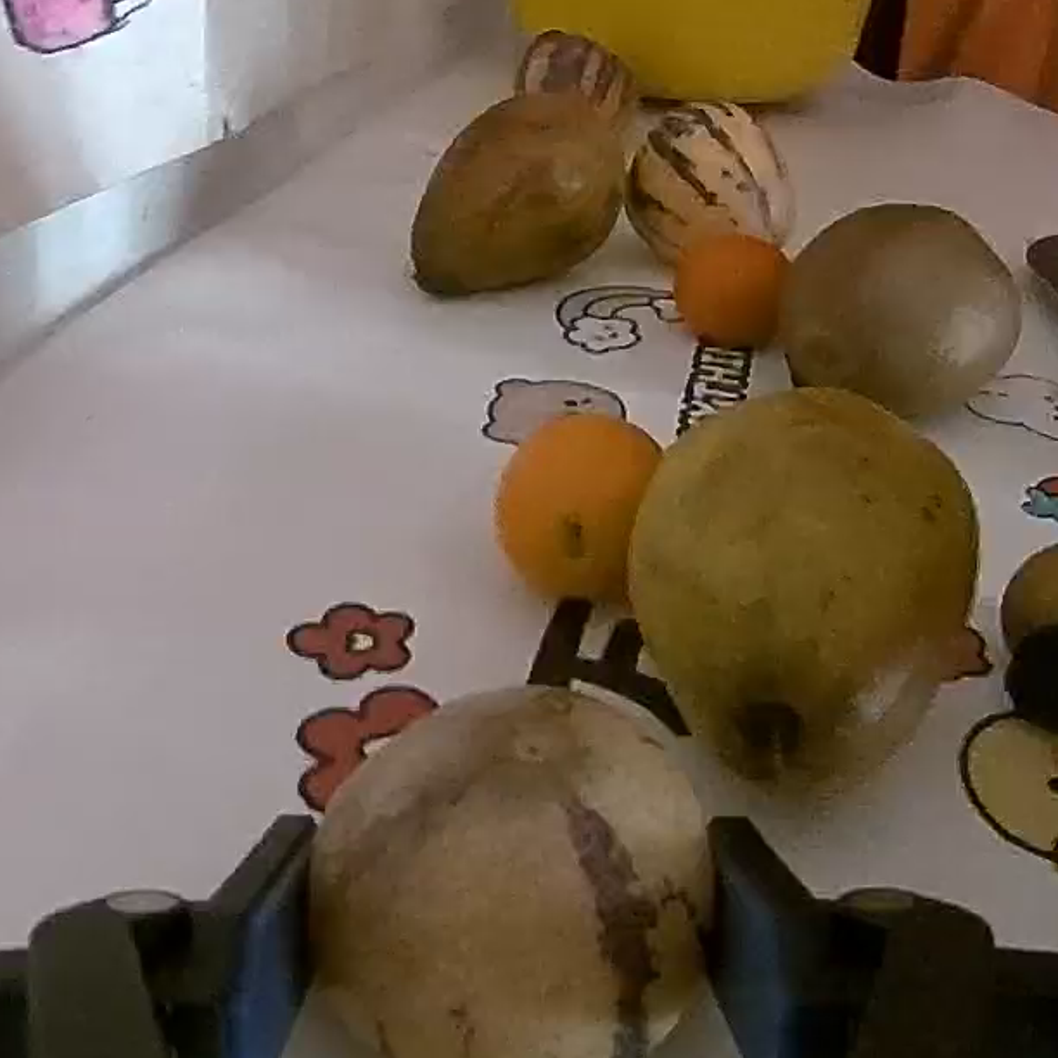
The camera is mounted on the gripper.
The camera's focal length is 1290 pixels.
After a horizontal flip of the picture, which one should I tell a viewer is the rightmost, the striped melon at column 704, row 166 or the brown oval fruit at column 521, row 197?
[a] the striped melon [b] the brown oval fruit
b

If a photographer sorted just the brown oval fruit at column 521, row 197 and the large green-yellow fruit at column 801, row 533 into near and far layers, would the large green-yellow fruit at column 801, row 533 go in the background or the foreground?
[a] the foreground [b] the background
a

Approaching the brown oval fruit at column 521, row 197 to sweep it apart from the large green-yellow fruit at column 801, row 533: come at it from the right or left, in camera terms?
[a] right [b] left
a

To spot the yellow bowl at column 714, row 11 near the end of an edge-to-edge sweep of the photo, should the sweep begin at the left or right edge?
[a] right [b] left
b

After mirroring the image top-to-bottom, is the large green-yellow fruit at column 801, row 533 on the right or left side?
[a] left [b] right
b

